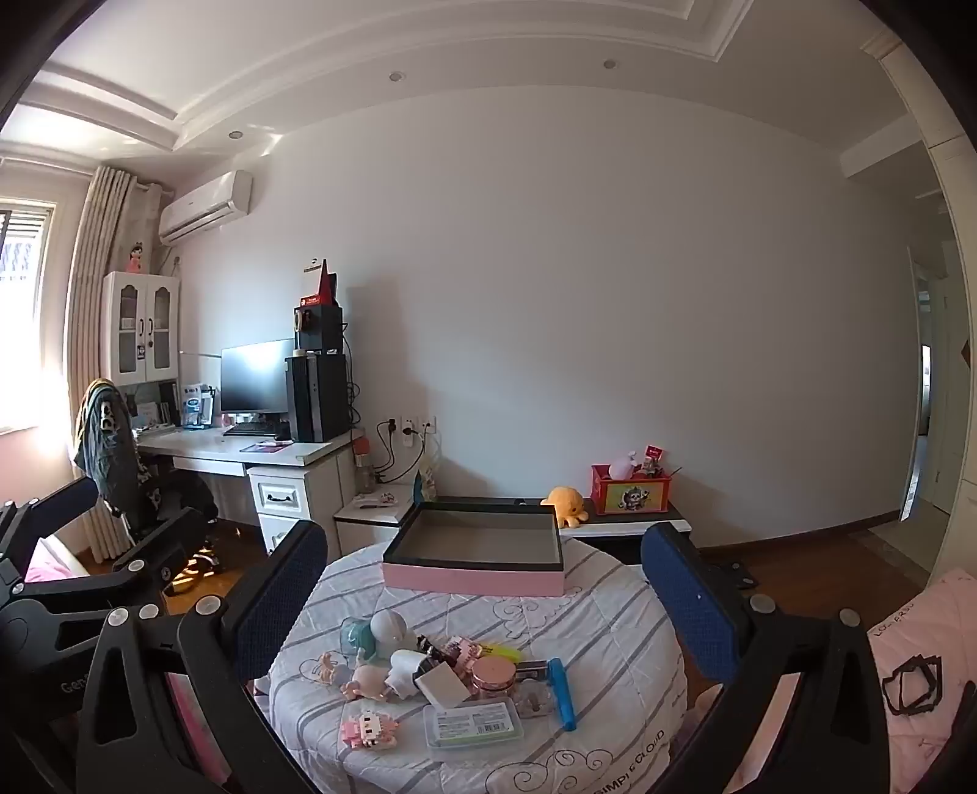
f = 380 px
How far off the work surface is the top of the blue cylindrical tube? About 25 mm.
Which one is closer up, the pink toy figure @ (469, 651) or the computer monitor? The pink toy figure.
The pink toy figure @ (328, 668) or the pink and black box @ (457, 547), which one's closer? The pink toy figure.
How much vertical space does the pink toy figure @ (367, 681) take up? About 33 mm.
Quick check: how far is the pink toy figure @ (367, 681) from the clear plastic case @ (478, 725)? About 133 mm.
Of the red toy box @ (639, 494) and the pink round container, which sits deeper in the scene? The red toy box.
